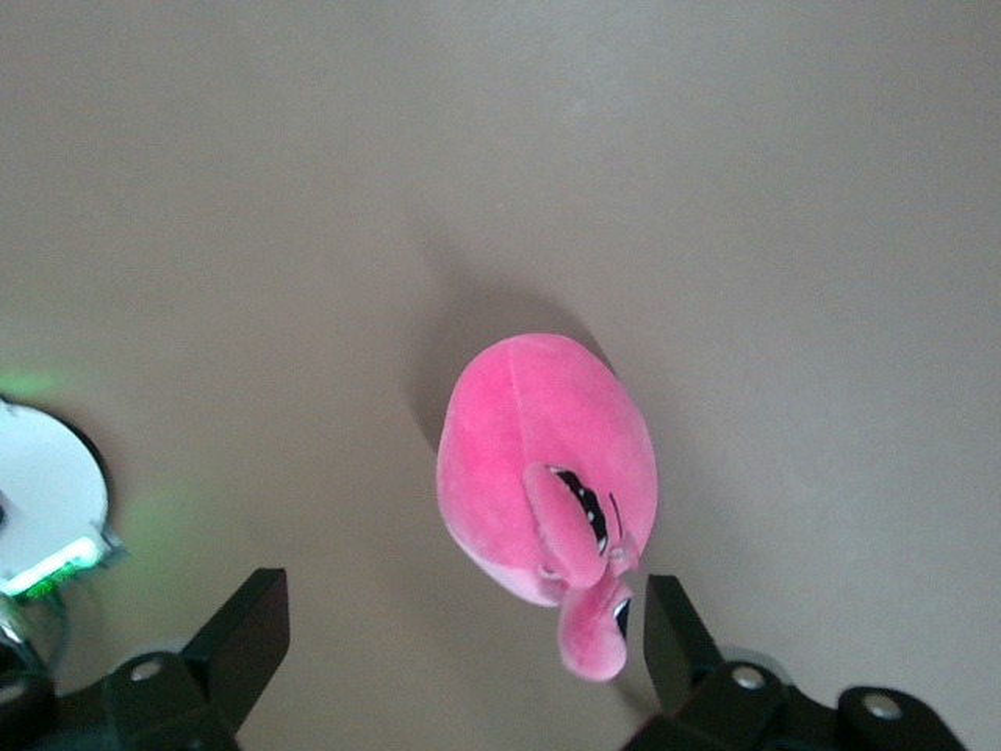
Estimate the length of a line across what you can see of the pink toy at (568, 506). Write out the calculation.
Real span ≈ 13.6 cm
Endpoints: (437, 479), (650, 523)
Span in pixels = sqrt((650 - 437)^2 + (523 - 479)^2) = 217 px
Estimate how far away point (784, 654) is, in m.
0.487
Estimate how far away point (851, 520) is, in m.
0.445
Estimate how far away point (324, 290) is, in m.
0.457
